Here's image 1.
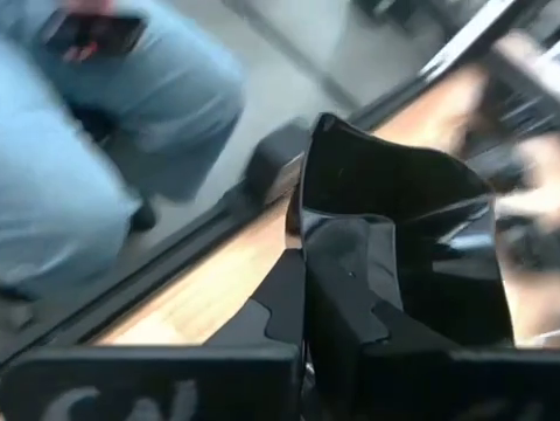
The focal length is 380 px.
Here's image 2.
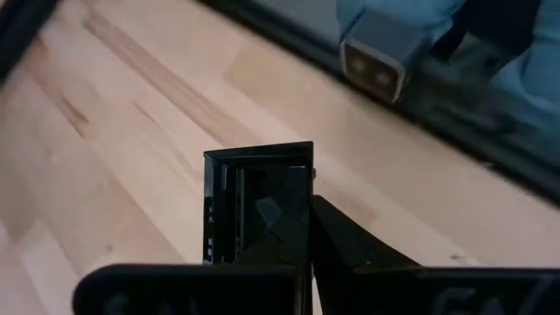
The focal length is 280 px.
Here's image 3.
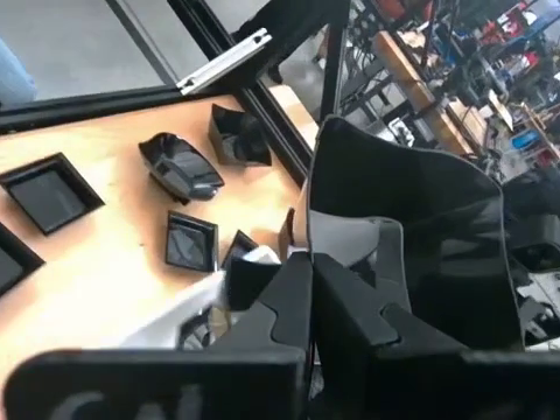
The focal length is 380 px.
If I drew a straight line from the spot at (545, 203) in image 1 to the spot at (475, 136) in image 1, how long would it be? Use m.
The distance from the spot at (545, 203) in image 1 to the spot at (475, 136) in image 1 is 0.125 metres.

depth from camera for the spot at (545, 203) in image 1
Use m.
The distance from the camera to the spot at (545, 203) in image 1 is 0.433 metres.

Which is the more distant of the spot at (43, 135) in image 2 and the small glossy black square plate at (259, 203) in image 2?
In terms of distance to the camera, between the spot at (43, 135) in image 2 and the small glossy black square plate at (259, 203) in image 2 the larger belongs to the spot at (43, 135) in image 2.

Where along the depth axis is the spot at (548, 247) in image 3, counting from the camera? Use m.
Measured from the camera, the spot at (548, 247) in image 3 is 0.358 metres away.

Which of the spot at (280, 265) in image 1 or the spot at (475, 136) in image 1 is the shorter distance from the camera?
Between the spot at (280, 265) in image 1 and the spot at (475, 136) in image 1, the lens is nearest to the spot at (280, 265) in image 1.

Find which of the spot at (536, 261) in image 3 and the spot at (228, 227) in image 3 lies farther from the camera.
Of the spot at (536, 261) in image 3 and the spot at (228, 227) in image 3, the one sitting further away is the spot at (228, 227) in image 3.

